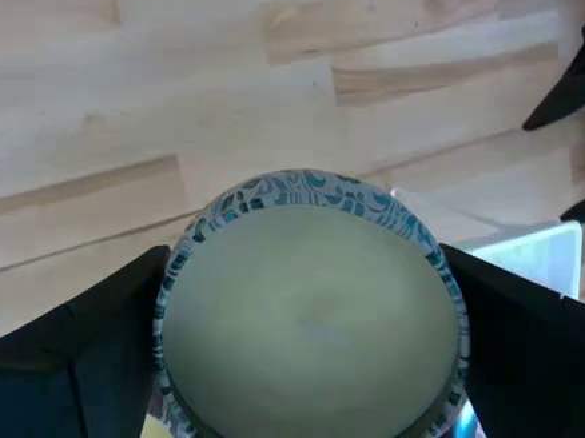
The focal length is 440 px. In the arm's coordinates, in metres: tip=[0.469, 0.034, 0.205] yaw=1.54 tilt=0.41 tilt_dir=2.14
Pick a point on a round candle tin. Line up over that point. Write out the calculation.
Round candle tin: at (310, 325)
Spot straight below the gripper: (308, 271)
Error right in the picture: about -0.010 m
Error up in the picture: about -0.004 m
Picture right, in the arm's axes = (cos(yaw), sin(yaw)) = (cos(1.54), sin(1.54)) = (0.031, 1.000)
Picture up, in the arm's axes = (-sin(yaw), cos(yaw)) = (-1.000, 0.031)
Move = error right * picture right + error up * picture up = -0.010 * (0.031, 1.000) + (-0.004) * (-1.000, 0.031) = (0.004, -0.010) m
Goal = tip + move = (0.469, 0.034) + (0.004, -0.010) = (0.473, 0.024) m
Length of the move = sqrt(0.004^2 + (-0.010)^2) = 0.011 m
Already lined up (within 0.02 m)? 0.011 < 0.02, so yes
